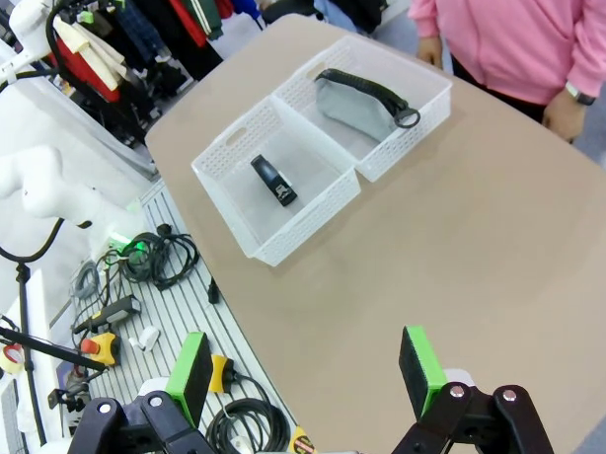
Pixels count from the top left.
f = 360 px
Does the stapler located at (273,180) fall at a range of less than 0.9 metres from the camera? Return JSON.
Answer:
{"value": true}
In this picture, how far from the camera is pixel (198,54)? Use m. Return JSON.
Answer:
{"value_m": 1.884}
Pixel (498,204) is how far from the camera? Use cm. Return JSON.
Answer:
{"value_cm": 47.1}
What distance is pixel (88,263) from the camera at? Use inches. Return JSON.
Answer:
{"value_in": 41.2}
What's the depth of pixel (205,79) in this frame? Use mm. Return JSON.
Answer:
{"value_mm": 997}
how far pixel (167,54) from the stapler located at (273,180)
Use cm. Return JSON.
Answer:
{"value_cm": 161.8}
